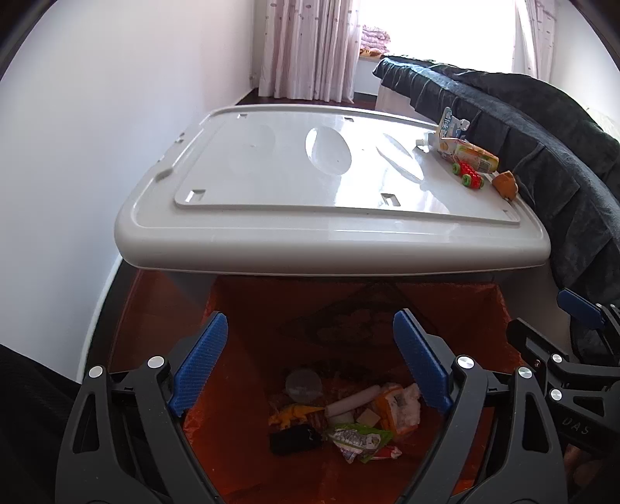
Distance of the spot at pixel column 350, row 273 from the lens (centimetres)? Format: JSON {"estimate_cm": 21.0}
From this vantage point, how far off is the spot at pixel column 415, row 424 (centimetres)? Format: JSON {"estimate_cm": 33.9}
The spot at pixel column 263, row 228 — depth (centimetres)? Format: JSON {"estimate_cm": 21.1}
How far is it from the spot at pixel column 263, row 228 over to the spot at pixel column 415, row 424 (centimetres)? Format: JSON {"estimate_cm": 45.0}
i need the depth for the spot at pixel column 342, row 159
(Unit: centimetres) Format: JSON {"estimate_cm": 32.4}
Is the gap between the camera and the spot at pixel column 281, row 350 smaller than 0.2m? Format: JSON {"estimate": false}
